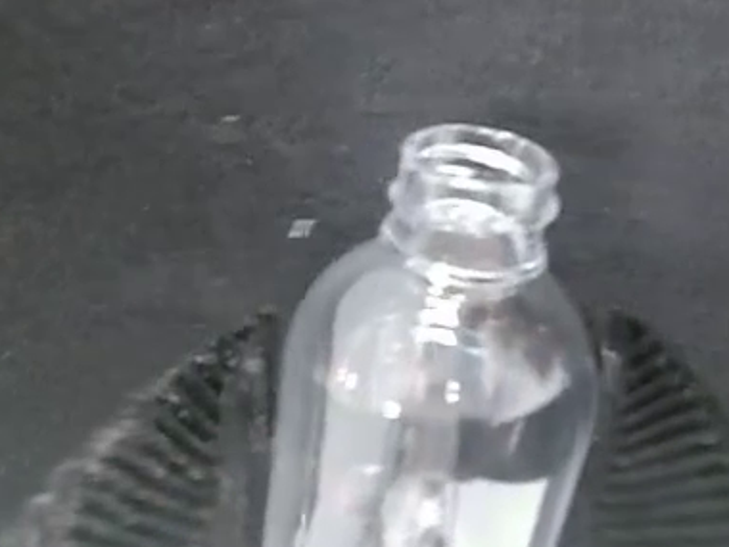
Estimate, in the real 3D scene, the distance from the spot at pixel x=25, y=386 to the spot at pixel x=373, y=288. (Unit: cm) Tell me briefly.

About 6.7 cm.

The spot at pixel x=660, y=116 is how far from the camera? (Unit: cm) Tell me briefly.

Around 11.7 cm.

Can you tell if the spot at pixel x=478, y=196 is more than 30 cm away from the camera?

no

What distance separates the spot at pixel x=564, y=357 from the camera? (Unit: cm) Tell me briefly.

Close to 11.7 cm.

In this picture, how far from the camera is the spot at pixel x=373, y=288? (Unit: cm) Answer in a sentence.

That's 11.7 cm.

